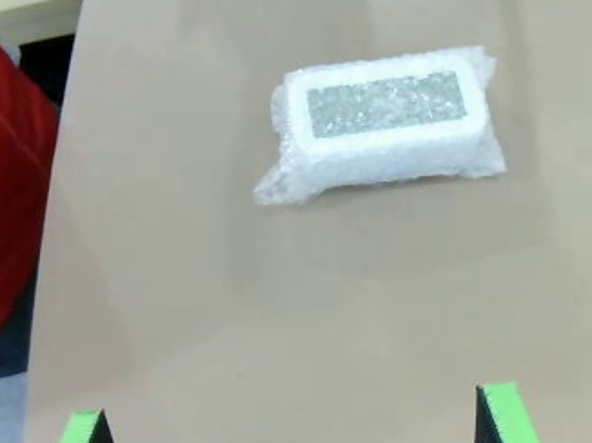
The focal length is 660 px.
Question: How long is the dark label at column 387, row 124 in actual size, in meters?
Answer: 0.108m

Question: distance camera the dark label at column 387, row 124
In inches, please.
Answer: 17.6in

